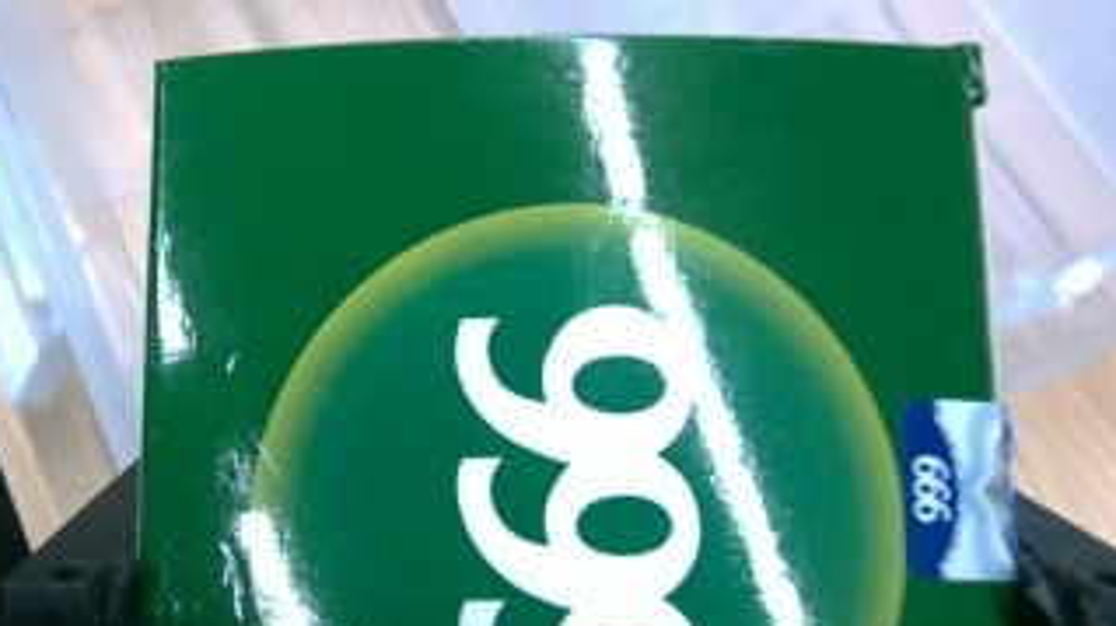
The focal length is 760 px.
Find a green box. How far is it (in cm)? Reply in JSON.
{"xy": [568, 306], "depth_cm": 6.9}
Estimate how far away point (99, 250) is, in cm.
29.2
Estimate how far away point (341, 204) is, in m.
0.070
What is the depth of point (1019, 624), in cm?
6.7
